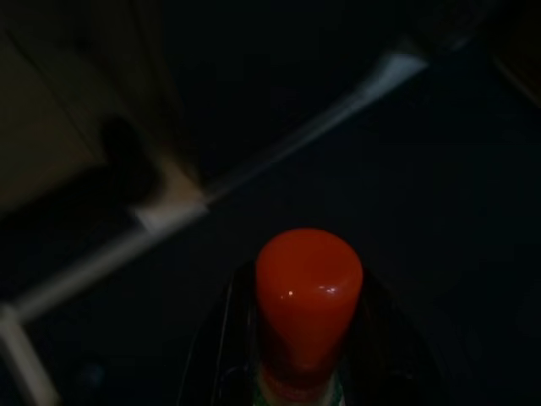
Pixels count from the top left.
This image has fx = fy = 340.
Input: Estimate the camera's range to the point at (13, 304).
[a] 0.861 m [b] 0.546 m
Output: b
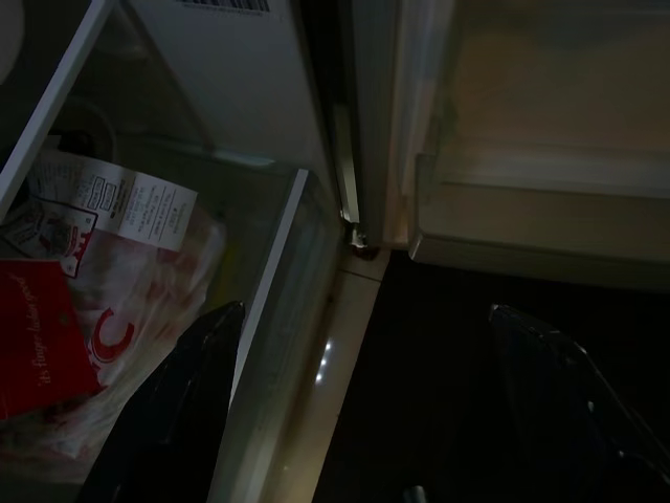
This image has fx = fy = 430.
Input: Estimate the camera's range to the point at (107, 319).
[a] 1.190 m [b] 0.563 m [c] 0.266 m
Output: c
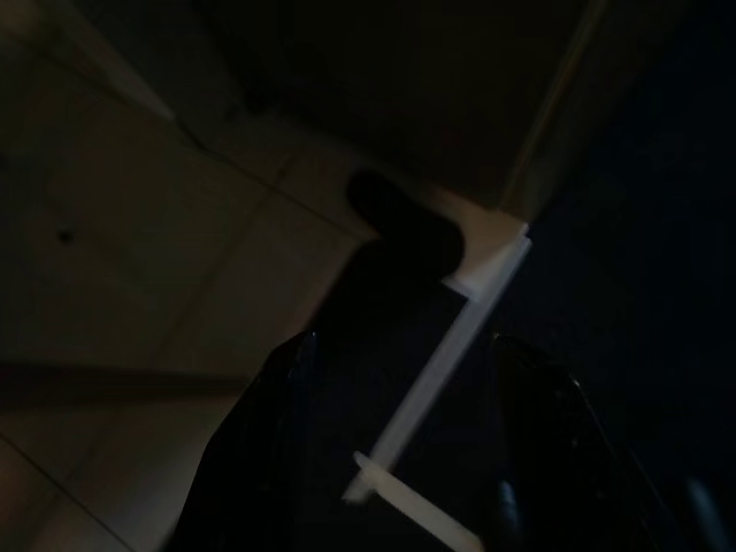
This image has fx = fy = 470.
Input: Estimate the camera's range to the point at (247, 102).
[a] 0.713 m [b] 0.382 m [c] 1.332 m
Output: a
